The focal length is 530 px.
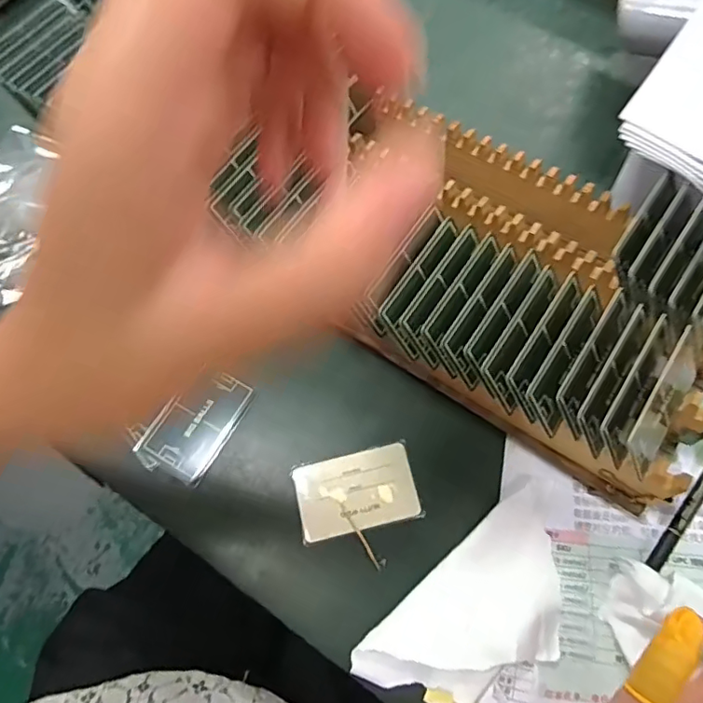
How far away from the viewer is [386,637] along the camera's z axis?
34.6 centimetres

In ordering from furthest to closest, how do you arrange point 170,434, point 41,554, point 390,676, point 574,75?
point 41,554, point 574,75, point 170,434, point 390,676

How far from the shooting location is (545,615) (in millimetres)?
342

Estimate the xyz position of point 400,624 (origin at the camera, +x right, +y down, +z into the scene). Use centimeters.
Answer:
(3.2, 17.9, 34.9)

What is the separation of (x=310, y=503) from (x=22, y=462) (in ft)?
3.435

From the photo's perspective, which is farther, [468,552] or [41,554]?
[41,554]

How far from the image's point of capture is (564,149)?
50.2cm

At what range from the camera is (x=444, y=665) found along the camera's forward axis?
33.5cm

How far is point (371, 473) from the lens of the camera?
0.393 m

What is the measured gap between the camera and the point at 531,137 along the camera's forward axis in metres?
0.508

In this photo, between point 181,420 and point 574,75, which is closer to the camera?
point 181,420

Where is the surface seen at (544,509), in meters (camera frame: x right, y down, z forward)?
(0.136, 0.111, 0.373)

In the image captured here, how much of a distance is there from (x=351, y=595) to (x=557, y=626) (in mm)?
135

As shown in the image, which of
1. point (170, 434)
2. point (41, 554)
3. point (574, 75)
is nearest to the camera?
point (170, 434)

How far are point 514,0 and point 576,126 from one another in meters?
0.181

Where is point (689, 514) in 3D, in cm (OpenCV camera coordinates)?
(23.0, 11.1, 35.8)

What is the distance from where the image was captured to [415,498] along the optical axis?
38.4 centimetres

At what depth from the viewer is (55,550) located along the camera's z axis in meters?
1.111

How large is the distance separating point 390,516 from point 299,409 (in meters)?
0.105

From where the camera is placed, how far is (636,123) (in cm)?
34.6

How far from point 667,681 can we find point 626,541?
12.3 cm

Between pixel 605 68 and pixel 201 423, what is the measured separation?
507 millimetres
